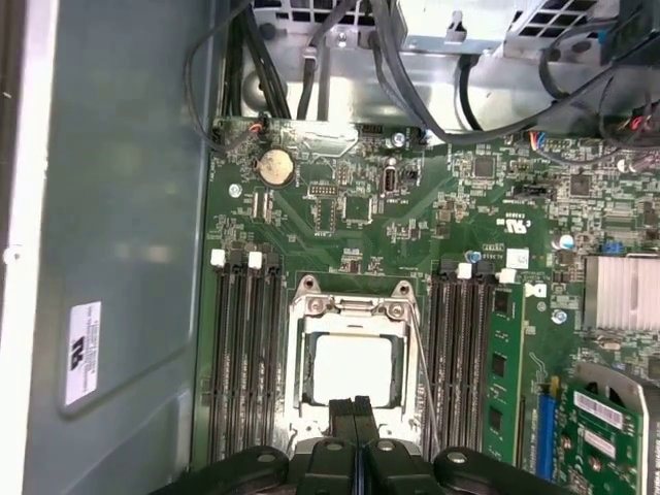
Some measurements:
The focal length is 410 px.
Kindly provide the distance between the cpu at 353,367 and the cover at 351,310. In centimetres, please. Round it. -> 3 centimetres
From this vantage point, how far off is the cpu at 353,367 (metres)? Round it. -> 0.23 metres
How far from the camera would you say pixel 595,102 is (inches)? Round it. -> 9 inches
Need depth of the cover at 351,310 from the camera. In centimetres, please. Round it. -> 23 centimetres
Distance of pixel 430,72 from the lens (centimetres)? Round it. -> 26 centimetres
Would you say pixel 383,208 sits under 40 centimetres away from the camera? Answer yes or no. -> yes
